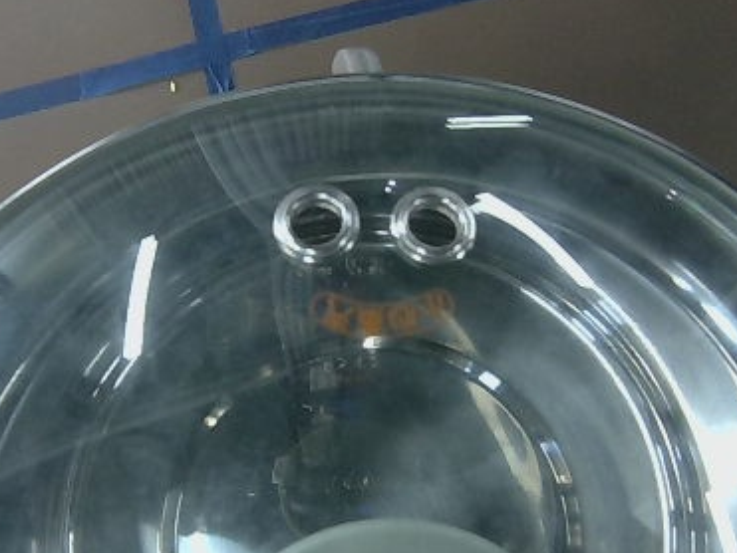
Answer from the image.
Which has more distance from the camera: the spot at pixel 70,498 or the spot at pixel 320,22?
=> spot at pixel 320,22
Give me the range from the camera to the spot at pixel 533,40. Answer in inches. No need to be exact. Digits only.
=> 14
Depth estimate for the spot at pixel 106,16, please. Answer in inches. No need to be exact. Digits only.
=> 13
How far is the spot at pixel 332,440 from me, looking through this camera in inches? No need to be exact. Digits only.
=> 10
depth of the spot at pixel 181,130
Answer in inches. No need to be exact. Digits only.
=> 8
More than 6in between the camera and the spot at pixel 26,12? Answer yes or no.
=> yes
